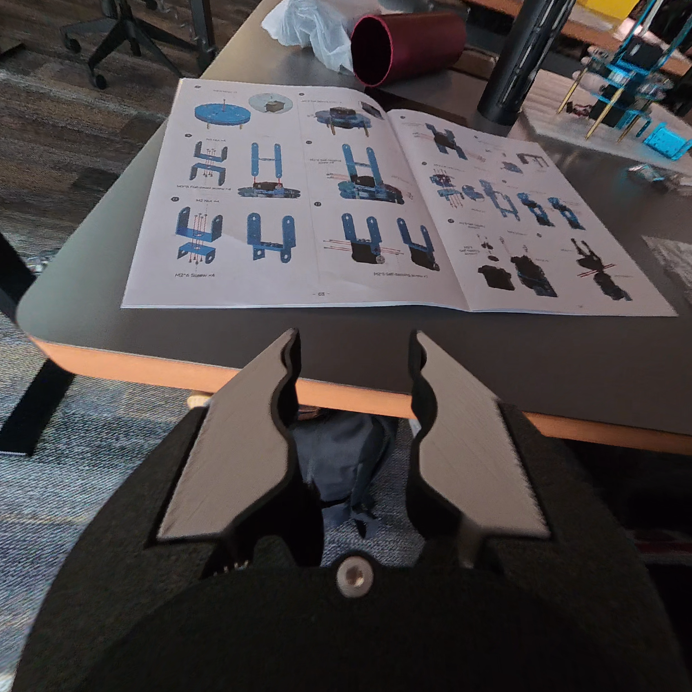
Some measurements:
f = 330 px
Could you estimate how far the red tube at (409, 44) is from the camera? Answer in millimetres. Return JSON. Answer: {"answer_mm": 403}
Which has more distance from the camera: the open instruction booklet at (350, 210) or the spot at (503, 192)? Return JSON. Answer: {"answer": "spot at (503, 192)"}
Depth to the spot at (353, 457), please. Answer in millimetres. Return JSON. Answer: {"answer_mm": 509}
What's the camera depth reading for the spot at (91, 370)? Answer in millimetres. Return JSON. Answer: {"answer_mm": 181}
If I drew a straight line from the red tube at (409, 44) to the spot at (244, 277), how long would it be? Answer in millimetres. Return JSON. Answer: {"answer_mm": 393}
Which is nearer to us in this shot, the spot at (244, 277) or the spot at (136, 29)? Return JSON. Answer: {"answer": "spot at (244, 277)"}
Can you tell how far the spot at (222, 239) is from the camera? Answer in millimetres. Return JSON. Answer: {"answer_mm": 218}
